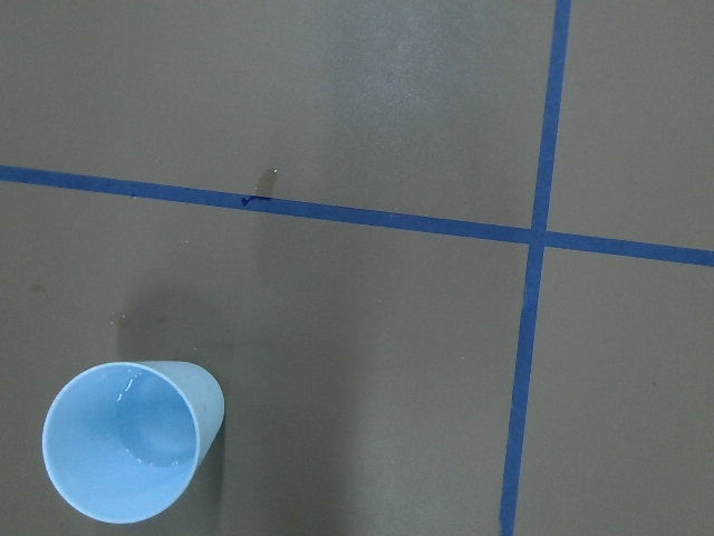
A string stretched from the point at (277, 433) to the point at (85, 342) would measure 13.8 centimetres.
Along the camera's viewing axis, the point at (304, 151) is 33.8 centimetres out.
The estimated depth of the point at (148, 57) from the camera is 34.3 centimetres.
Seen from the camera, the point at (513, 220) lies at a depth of 33.4 centimetres.
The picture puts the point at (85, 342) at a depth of 33.4 centimetres.
